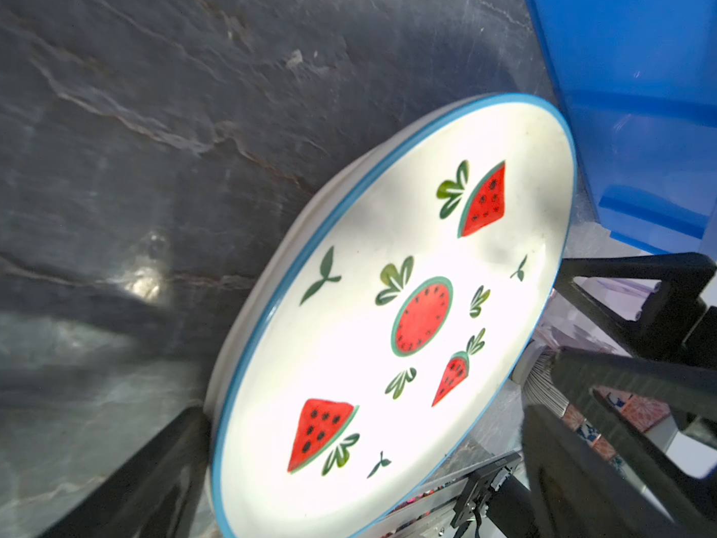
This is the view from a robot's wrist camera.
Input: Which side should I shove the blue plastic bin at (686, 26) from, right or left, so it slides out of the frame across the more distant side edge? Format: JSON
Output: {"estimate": "right"}
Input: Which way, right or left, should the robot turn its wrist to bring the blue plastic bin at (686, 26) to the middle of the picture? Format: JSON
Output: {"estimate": "right"}
